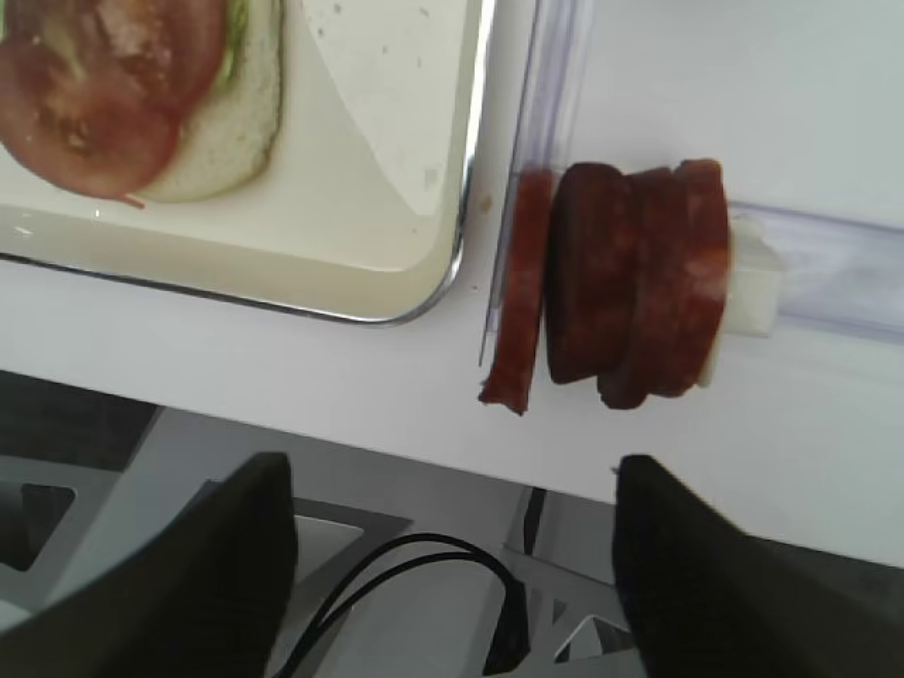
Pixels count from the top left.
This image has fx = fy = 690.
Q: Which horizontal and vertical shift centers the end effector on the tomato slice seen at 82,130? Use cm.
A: 11.2 cm left, then 5.0 cm up
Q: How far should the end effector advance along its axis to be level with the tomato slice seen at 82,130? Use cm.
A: 11.8 cm
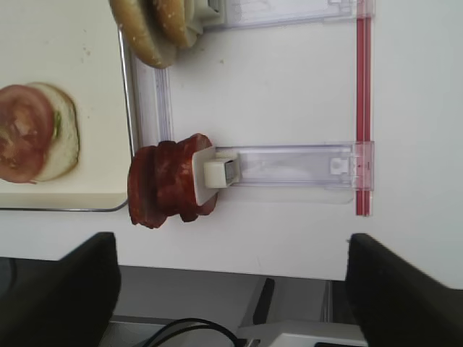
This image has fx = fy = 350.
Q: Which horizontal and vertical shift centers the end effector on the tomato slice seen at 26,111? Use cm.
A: 17.7 cm left, then 0.2 cm up
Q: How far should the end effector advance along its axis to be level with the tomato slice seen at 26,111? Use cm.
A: 20.4 cm
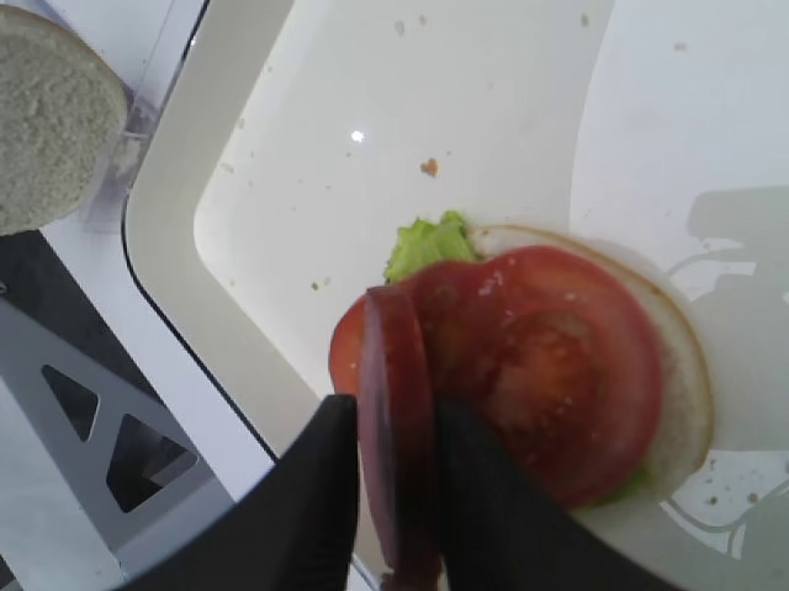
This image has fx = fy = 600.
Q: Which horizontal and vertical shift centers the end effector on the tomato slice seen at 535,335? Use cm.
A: 3.2 cm right, then 1.0 cm up
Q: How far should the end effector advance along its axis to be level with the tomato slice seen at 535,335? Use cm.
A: 2.6 cm
